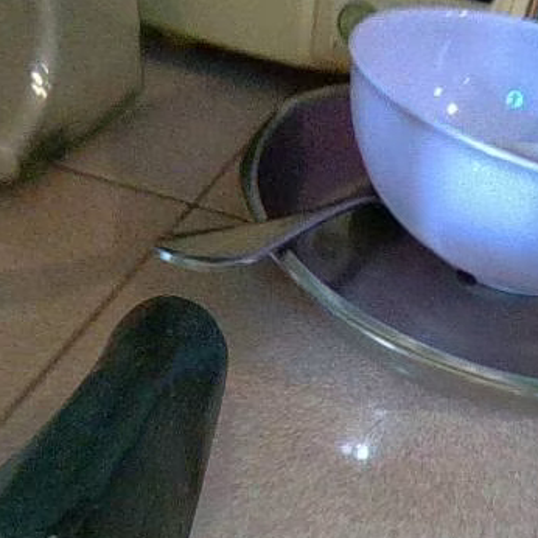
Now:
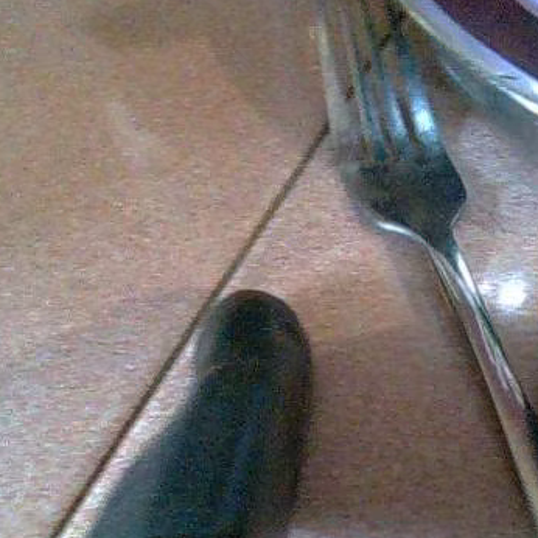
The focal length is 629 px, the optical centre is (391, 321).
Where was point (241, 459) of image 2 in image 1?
on the gripper
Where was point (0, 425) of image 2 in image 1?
out of view
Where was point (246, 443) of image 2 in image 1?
on the gripper
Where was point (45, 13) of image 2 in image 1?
out of view
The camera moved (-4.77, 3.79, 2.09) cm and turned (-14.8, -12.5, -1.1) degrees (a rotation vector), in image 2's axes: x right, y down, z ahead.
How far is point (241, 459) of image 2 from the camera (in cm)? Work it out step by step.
Match in image 1: it moves with the camera, so can't triangulate
Depth by eye ≈ 6.7 cm
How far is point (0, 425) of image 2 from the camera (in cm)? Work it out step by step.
Match in image 1: out of view, so can't triangulate
Depth by eye ≈ 10.4 cm
